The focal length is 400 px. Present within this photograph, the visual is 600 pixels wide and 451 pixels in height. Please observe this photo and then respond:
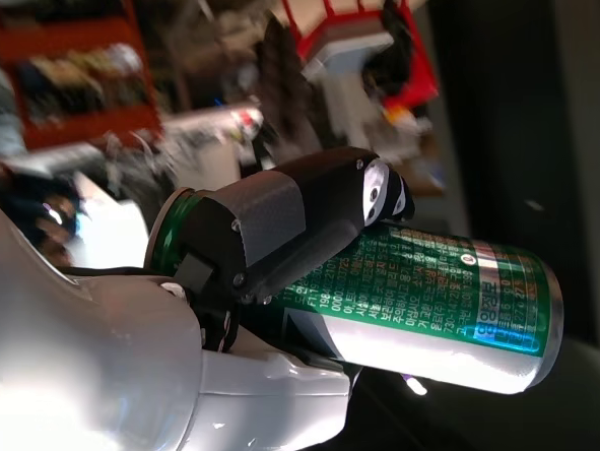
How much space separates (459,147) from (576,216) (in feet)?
3.205

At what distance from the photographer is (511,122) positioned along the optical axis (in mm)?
2583

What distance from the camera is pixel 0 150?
1.451 m

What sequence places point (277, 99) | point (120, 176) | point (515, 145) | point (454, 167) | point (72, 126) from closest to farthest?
1. point (72, 126)
2. point (120, 176)
3. point (277, 99)
4. point (515, 145)
5. point (454, 167)

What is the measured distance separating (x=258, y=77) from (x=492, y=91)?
5.248ft

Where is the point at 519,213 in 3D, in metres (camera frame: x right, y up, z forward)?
(1.507, 0.080, 2.739)

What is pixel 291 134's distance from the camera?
88.82 inches

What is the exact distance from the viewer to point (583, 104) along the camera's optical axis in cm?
210.9

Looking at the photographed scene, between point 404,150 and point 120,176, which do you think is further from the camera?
point 404,150

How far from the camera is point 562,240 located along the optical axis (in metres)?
2.479

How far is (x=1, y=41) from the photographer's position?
123.6 cm

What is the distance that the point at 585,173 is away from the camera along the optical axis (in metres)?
2.217

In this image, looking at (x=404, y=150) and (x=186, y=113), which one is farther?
(x=404, y=150)

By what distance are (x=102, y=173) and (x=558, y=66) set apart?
2389 mm

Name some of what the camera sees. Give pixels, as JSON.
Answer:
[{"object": "green can", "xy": [427, 296]}]

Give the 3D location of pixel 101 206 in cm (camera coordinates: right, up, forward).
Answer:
(-81.7, 7.7, 163.2)

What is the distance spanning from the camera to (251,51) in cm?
205.3

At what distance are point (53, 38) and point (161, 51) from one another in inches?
25.85
